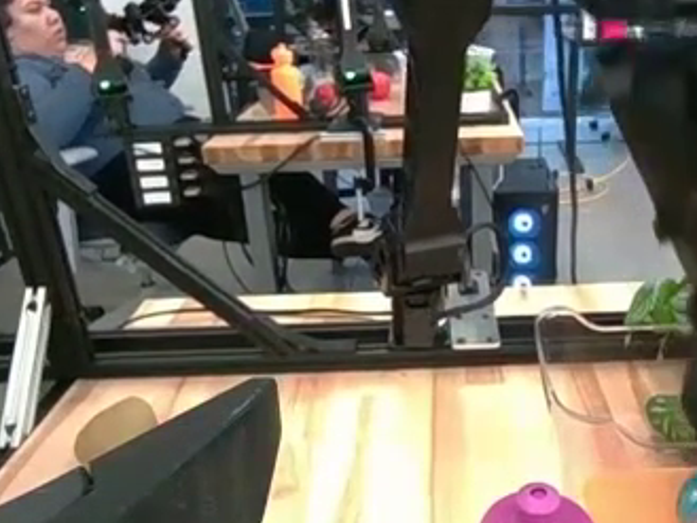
Q1. By how much does the camera's distance to point (486, 96) exceed its distance to point (418, 30)? Tell me briefly.
A1. Estimated 1295 millimetres.

Q2. Depth check: which is nearer the camera, point (337, 168) or point (515, 356)? Tell me briefly.
A2. Should be point (515, 356).

Q3. From where this photo was taken, how far away is point (602, 178)? Tell me briefly.
A3. Looks like 3737 millimetres.

Q4. does point (435, 286) exceed 1100 millimetres in distance from the camera
Write 1 for yes and 0 for no.
A4. 0

